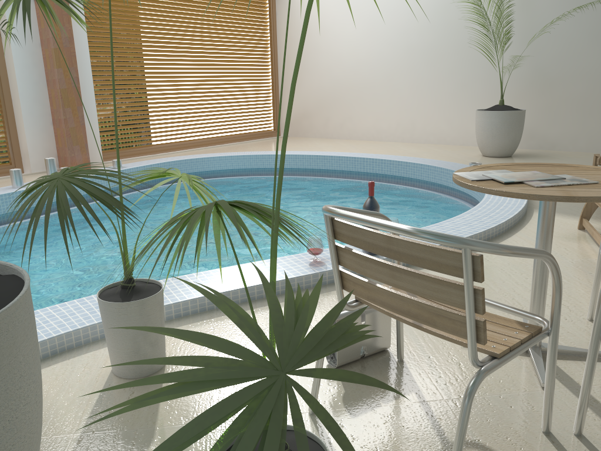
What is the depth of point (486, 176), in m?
1.99
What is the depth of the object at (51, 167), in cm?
591.7
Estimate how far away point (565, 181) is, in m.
1.85
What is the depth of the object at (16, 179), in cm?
555.5
